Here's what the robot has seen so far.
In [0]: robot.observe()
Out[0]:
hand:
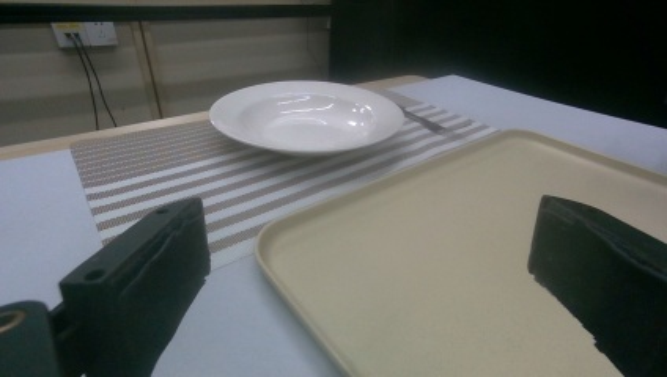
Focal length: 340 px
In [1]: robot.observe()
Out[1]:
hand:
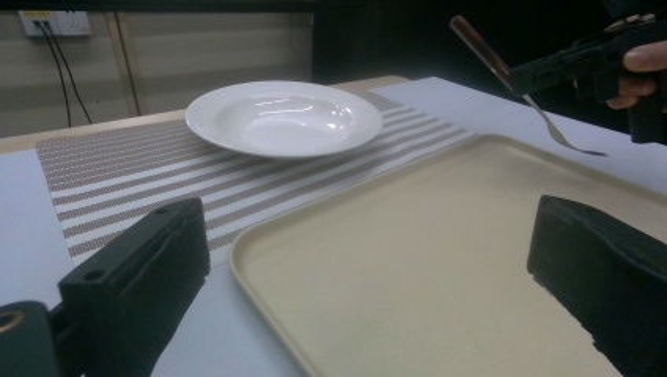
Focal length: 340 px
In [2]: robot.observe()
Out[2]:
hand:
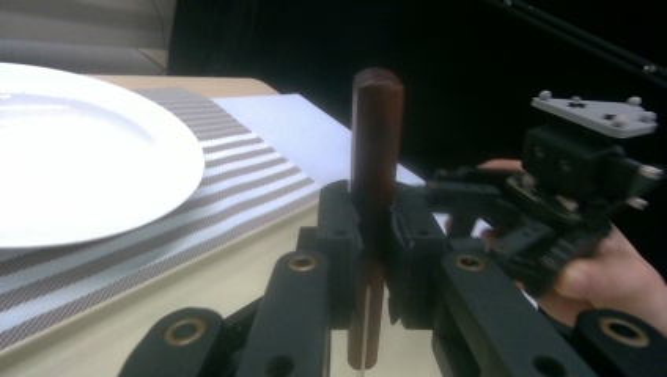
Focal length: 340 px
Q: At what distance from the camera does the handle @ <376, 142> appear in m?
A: approx. 0.082 metres
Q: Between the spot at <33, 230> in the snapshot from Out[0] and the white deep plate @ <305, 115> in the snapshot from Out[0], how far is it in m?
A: approx. 0.292 metres
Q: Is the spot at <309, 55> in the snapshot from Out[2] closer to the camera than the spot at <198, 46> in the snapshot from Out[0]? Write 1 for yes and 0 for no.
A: 1
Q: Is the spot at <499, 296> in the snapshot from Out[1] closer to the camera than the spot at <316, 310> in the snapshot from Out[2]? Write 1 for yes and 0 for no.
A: 0
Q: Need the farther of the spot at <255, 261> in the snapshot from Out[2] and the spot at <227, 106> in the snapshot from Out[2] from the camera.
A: the spot at <227, 106> in the snapshot from Out[2]
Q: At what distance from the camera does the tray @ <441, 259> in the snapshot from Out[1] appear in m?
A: approx. 0.248 metres
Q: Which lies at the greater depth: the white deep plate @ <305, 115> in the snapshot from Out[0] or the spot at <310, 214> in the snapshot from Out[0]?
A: the white deep plate @ <305, 115> in the snapshot from Out[0]
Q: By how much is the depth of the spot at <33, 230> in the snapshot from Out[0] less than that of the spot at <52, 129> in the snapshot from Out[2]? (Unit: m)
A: 0.038 metres
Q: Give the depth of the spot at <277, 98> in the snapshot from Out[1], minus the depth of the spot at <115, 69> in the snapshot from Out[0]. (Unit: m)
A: -0.802 metres
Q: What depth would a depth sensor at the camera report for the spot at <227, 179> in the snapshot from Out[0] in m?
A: approx. 0.313 metres
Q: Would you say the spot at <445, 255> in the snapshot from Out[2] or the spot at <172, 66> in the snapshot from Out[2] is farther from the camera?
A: the spot at <172, 66> in the snapshot from Out[2]
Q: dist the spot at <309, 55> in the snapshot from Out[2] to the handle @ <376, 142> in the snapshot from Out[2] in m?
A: approx. 1.173 metres
